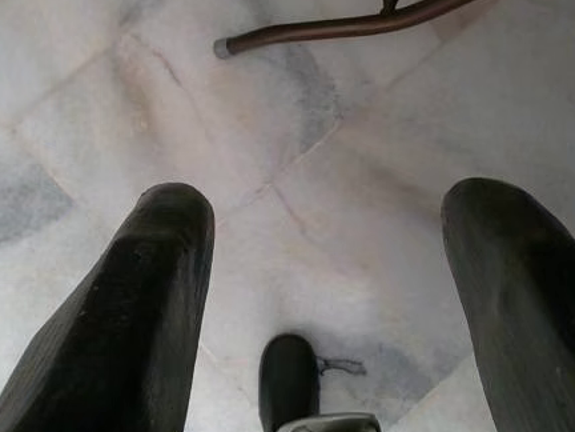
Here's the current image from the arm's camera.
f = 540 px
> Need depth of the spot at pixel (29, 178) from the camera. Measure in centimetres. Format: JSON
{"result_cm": 68.1}
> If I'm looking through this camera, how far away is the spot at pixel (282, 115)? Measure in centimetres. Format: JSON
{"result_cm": 69.7}
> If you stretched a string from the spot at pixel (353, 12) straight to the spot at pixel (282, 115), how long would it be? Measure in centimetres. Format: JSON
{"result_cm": 17.4}
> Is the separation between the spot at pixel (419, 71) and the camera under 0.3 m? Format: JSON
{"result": false}
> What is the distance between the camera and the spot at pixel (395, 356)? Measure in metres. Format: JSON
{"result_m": 0.668}
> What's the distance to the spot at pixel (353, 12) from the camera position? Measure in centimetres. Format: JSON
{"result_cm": 71.7}
